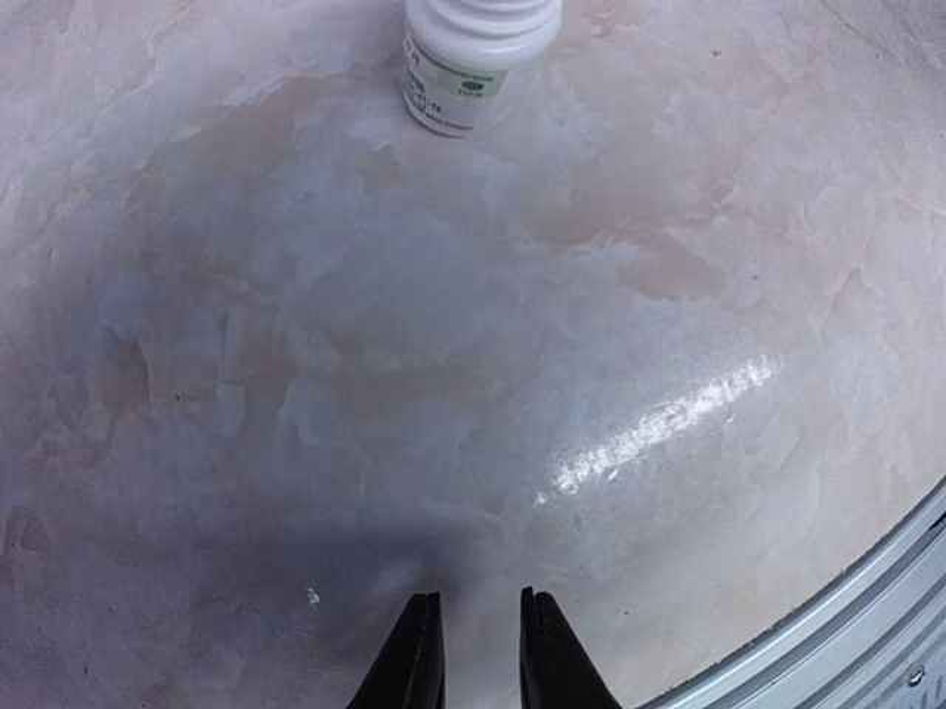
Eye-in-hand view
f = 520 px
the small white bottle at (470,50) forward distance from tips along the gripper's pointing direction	3.2 centimetres
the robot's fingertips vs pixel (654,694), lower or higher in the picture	Higher
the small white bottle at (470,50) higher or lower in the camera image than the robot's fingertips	Higher
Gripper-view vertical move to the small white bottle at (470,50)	Up
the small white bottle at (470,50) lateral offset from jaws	Left by 0.2 centimetres
